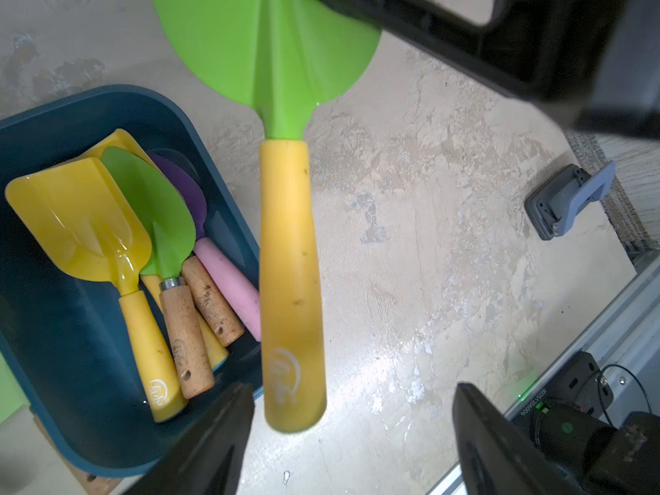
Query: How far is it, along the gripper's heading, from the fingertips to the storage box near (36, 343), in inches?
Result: 3.1 in forward.
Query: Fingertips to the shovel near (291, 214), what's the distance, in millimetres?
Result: The shovel near (291, 214) is 63 mm away.
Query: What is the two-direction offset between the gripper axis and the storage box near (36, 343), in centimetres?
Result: Move 22.1 cm to the left and 5.9 cm down.
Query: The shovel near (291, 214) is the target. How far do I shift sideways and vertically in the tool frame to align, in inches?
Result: The sideways and vertical offset from the gripper's axis to the shovel near (291, 214) is 0.9 in to the left and 2.0 in up.
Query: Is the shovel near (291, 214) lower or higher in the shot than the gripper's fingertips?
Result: The shovel near (291, 214) is higher in the shot.
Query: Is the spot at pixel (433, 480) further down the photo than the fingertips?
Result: Yes.
